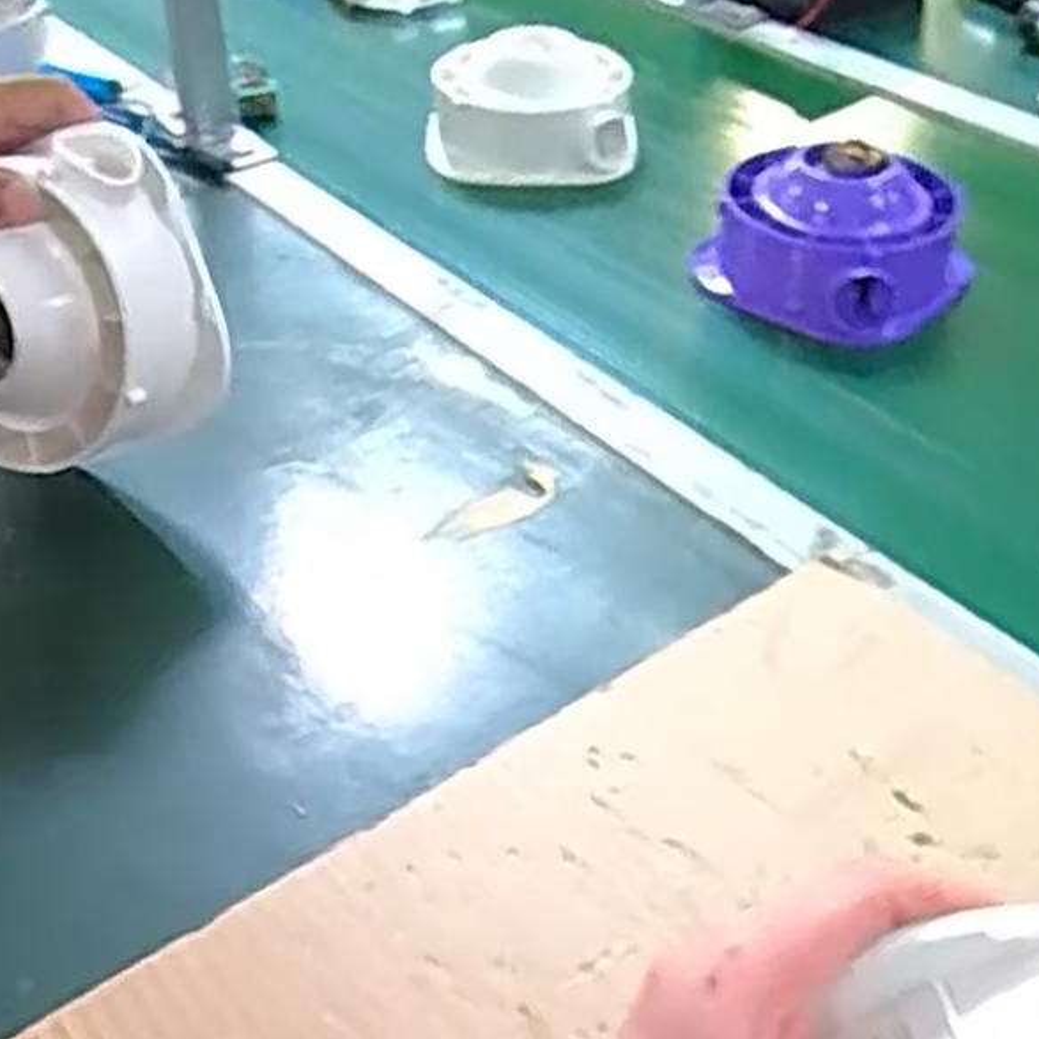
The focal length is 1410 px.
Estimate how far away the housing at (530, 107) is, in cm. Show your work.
Endpoints: (425, 130), (637, 130)
True span ≈ 14.1 cm
Apparent span = 637 - 425 = 212 px
Distance from the camera = focal length × true span / apparent span = 1410 × 14.1 / 212 = 93.8 cm
